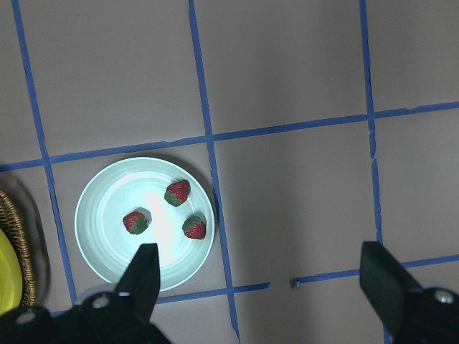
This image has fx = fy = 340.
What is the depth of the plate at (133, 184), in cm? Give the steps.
True size ≈ 19.6 cm
Edges: (76, 211), (214, 233)
Size in the image = √((214 − 76)² + (233 − 211)²) = 140 px
Depth = focal length × true size / size in the image = 340 × 19.6 / 140 = 47.6 cm
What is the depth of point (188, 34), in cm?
46.5
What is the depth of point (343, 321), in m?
0.53
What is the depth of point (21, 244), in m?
0.46
